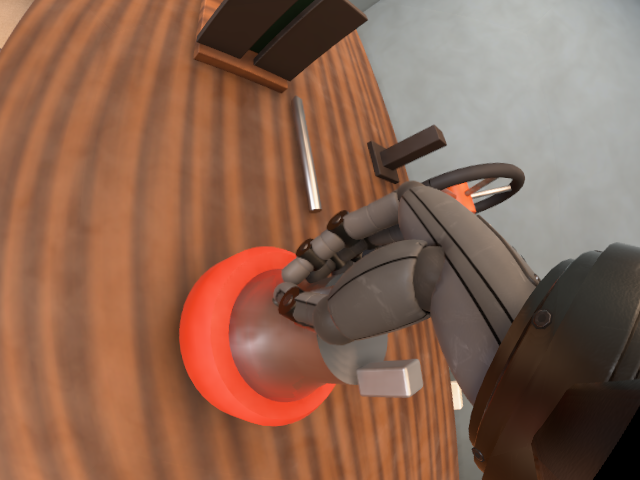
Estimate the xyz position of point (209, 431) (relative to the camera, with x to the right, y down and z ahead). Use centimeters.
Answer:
(-9.0, 15.7, 20.4)

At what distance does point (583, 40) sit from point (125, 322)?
3.225 meters

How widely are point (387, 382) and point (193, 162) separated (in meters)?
0.250

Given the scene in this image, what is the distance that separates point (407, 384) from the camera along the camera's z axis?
12.4 centimetres

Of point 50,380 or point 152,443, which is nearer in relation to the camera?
point 50,380

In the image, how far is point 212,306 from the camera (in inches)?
6.32

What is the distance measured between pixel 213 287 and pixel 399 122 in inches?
119.99

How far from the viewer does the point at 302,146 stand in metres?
0.377

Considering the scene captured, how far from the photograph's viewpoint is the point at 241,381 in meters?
0.157

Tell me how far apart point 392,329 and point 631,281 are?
0.066 metres

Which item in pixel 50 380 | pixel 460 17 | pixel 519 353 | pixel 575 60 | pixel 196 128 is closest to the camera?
pixel 519 353

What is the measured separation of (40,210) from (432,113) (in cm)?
297.4

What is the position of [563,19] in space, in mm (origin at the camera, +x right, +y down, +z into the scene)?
(2162, -1958, 1576)

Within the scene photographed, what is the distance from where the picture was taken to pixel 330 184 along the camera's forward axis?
1.364 feet

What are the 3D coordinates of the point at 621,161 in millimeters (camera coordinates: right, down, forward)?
(2226, -580, 1413)

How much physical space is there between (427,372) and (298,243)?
332mm

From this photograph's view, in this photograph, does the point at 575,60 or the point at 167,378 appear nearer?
the point at 167,378

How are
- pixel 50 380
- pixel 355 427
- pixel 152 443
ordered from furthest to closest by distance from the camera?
pixel 355 427, pixel 152 443, pixel 50 380

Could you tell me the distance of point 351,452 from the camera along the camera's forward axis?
0.986ft

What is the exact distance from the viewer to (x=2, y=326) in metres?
0.117

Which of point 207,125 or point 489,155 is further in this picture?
point 489,155

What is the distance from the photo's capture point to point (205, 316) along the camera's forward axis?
15.8 cm

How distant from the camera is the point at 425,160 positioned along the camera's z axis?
2.632 m
